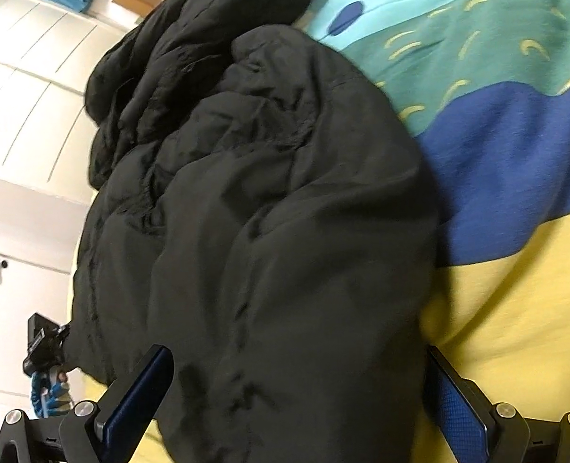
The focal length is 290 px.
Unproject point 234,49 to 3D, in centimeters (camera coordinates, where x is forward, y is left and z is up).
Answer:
(19.5, 4.0, 14.5)

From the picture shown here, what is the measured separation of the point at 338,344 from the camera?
0.232ft

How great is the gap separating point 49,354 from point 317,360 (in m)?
0.57

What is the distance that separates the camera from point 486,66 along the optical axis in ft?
0.31

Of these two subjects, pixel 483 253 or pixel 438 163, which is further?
pixel 438 163

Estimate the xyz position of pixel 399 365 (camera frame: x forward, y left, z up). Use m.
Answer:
(0.071, -0.032, -0.037)

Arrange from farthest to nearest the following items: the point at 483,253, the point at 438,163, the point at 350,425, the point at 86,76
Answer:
the point at 86,76 > the point at 438,163 > the point at 483,253 > the point at 350,425

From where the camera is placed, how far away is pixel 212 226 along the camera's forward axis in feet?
0.38

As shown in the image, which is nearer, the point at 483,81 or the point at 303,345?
the point at 303,345

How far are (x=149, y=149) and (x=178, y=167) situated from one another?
0.241ft

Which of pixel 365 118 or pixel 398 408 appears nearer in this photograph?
pixel 398 408

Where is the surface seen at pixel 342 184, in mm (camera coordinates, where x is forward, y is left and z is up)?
(99, -20, 17)

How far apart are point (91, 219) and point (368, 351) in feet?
1.19

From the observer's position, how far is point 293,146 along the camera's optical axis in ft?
0.43

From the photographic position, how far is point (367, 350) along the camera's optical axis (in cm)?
6.9

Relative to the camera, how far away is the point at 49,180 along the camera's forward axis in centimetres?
107.4

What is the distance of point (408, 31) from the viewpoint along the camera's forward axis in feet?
0.44

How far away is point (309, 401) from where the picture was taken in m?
0.07

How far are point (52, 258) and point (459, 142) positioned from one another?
6.586ft

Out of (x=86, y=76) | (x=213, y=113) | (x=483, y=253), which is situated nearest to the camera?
(x=483, y=253)

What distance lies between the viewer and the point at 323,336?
0.07m

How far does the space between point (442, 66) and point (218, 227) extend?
0.14m

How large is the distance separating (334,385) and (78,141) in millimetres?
1740
